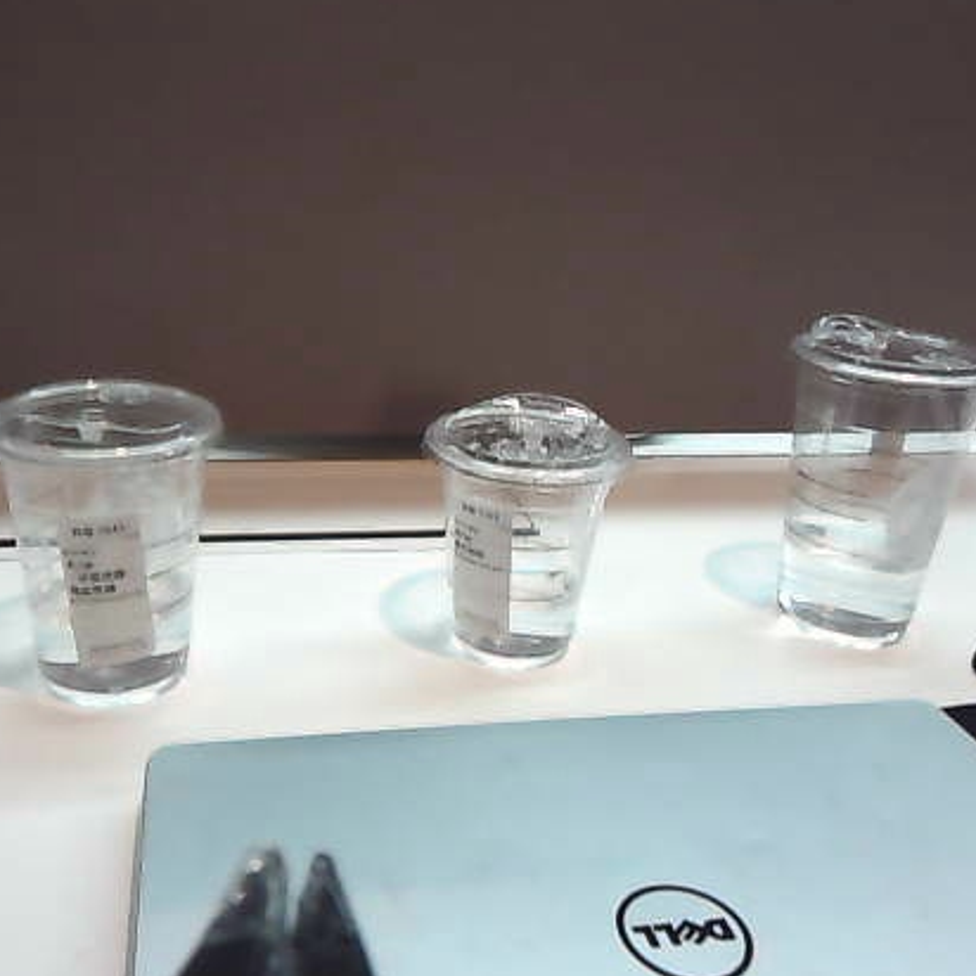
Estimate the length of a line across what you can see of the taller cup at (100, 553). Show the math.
Actual size ≈ 14.2 cm
Edges: (100, 380), (100, 704)
Size in the image = 704 - 380 = 324 px
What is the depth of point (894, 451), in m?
0.506
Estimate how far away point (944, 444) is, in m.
0.504
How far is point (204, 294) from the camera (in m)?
0.708
